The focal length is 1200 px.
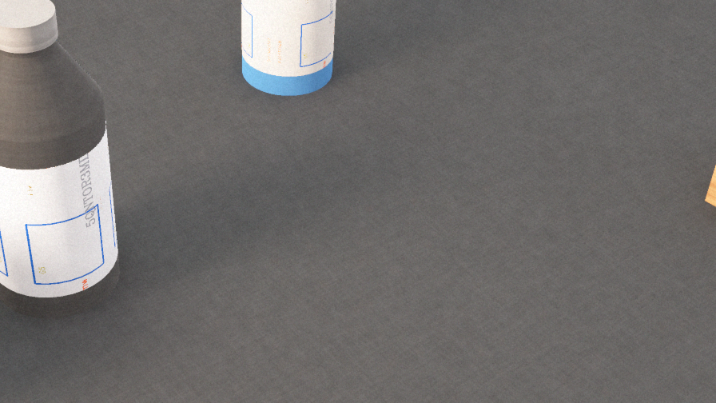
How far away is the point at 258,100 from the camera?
30.58 inches

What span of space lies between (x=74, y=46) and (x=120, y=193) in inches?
6.50

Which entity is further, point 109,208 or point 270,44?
point 270,44

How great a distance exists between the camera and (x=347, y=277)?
0.650m

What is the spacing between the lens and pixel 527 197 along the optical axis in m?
0.714

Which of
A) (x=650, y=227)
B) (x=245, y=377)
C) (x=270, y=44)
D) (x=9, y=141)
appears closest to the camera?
(x=9, y=141)

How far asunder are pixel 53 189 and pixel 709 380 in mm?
338

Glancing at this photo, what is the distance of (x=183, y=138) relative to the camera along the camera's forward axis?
74.0 centimetres

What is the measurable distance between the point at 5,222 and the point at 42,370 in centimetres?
7.5

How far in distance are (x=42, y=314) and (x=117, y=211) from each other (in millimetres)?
91

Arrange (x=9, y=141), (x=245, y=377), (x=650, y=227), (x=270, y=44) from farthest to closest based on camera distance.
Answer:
1. (x=270, y=44)
2. (x=650, y=227)
3. (x=245, y=377)
4. (x=9, y=141)

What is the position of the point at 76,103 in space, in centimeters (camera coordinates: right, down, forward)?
(-13.0, -4.5, 55.3)

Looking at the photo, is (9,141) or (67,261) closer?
(9,141)

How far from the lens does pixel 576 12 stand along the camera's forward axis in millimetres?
889

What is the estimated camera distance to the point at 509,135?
762 millimetres

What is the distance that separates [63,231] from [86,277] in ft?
0.116

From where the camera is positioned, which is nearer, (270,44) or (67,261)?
(67,261)

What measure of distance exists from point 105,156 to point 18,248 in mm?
62

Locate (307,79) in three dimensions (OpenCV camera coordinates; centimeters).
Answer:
(-3.3, -7.9, 77.9)

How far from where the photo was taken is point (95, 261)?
605 mm

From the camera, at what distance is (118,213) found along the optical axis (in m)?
0.681

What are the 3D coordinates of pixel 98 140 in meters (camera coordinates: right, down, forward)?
(-0.124, -0.029, 0.571)

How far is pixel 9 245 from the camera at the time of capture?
1.920 ft
